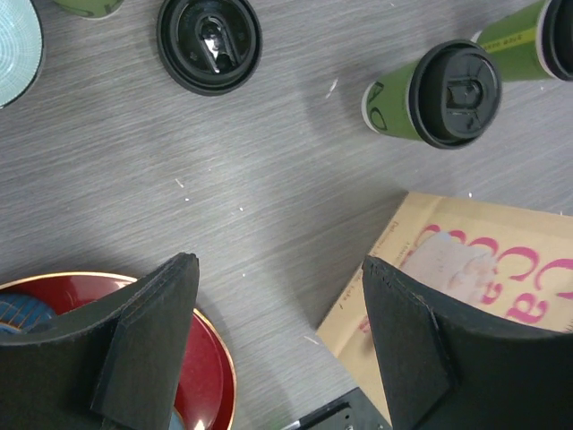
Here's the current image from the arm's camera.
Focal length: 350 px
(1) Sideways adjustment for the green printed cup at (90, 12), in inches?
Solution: Left: 5.7 inches.
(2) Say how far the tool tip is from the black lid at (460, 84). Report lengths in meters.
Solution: 0.233 meters.
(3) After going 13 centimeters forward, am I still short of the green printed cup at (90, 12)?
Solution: Yep.
